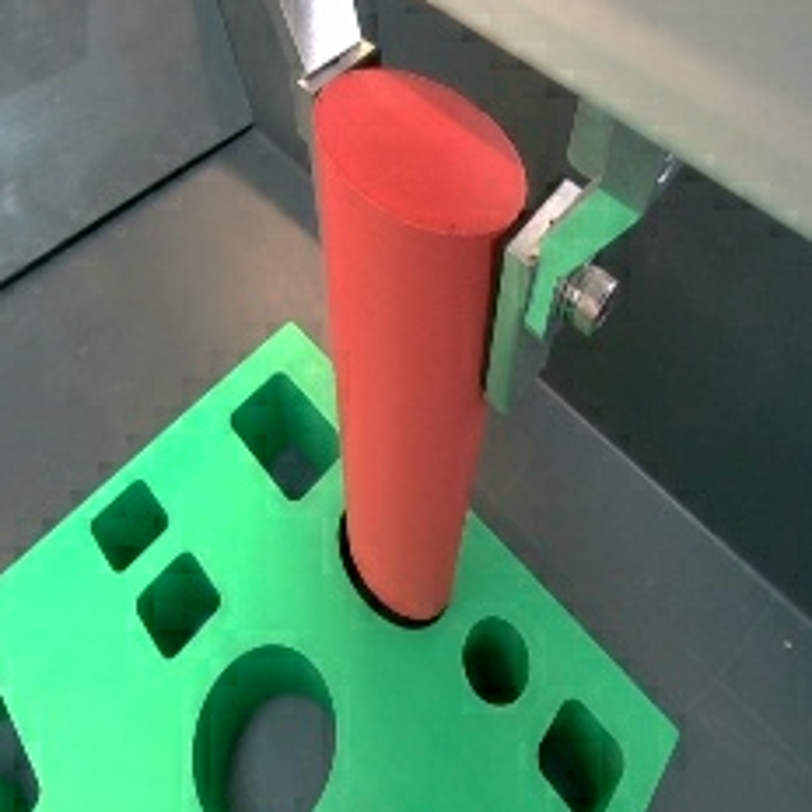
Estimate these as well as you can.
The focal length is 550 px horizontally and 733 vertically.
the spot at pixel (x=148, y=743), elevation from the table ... 2 inches.
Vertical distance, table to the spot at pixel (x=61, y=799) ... 2 inches.
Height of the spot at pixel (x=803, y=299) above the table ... 4 inches.
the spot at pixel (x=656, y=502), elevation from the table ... 0 inches.
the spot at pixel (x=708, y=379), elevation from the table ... 2 inches.
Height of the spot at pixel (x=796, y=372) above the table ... 3 inches.
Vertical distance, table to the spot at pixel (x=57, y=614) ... 2 inches.
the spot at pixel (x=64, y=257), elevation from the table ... 0 inches.
